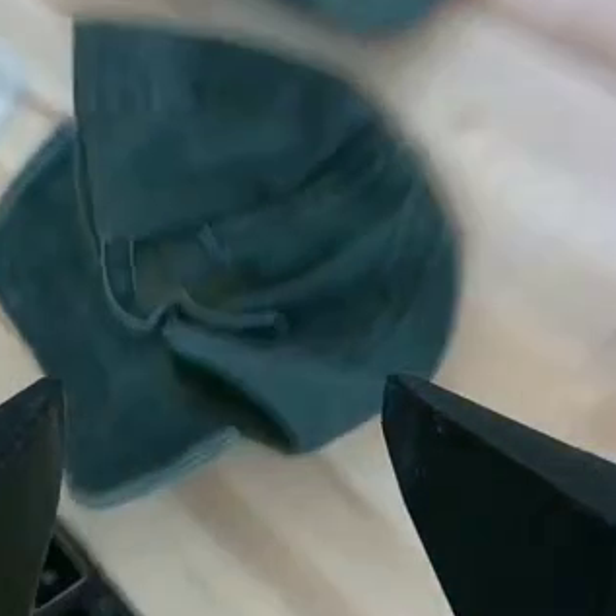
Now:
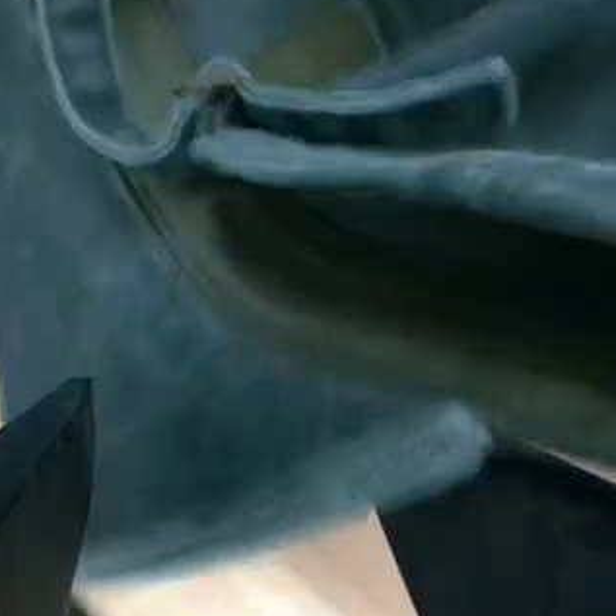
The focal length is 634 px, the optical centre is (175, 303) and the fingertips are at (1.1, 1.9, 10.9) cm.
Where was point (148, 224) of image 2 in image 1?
[143, 358]
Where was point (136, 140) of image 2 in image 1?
[140, 317]
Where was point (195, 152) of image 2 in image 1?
[163, 330]
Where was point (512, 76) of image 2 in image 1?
[286, 318]
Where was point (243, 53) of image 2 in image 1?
[197, 284]
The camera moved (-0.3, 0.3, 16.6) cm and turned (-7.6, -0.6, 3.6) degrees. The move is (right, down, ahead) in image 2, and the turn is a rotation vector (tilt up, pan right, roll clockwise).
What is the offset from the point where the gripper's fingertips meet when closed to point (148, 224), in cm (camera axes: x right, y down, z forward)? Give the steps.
In image 1: (143, 358)
Lens distortion: small
With the camera's turn undone = (143, 358) rotated by (7.6, 0.6, -3.6) degrees = (151, 275)
Disparity in y = 275 - 224 = 51 px
Pixels from centre = 275 - 303 = -28 px
Depth = (focal length · move down - pixels from centre · move ahead) / disparity = (634 · 0.3 - (-28) · 16.6) / 51 = (190.2 - (-464.8)) / 51 = 655 / 51 = 12.8 cm
Right of the camera = (x - centre x) · depth / focal length = (148 - 175) · 12.8 / 634 = -0.5 cm
Down from the camera = (y - centre y) · depth / focal length = (224 - 303) · 12.8 / 634 = -1.6 cm
From the fingertips = (right, down, depth) - fingertips = (-0.5, -1.6, 12.8) - (1.1, 1.9, 10.9) = (-1.6, -3.5, 1.9) cm
Between the fingers? no
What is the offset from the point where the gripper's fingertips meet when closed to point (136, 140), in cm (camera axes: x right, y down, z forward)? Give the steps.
In image 1: (140, 317)
Lens distortion: small
With the camera's turn undone = (140, 317) rotated by (7.6, 0.6, -3.6) degrees = (145, 235)
Disparity in y = 235 - 140 = 95 px
Pixels from centre = 235 - 303 = -68 px
Depth = (focal length · move down - pixels from centre · move ahead) / disparity = (634 · 0.3 - (-68) · 16.6) / 95 = (190.2 - (-1128.8)) / 95 = 1319 / 95 = 13.9 cm
Right of the camera = (x - centre x) · depth / focal length = (136 - 175) · 13.9 / 634 = -0.9 cm
Down from the camera = (y - centre y) · depth / focal length = (140 - 303) · 13.9 / 634 = -3.6 cm
From the fingertips = (right, down, depth) - fingertips = (-0.9, -3.6, 13.9) - (1.1, 1.9, 10.9) = (-2.0, -5.5, 3.0) cm
Between the fingers? no
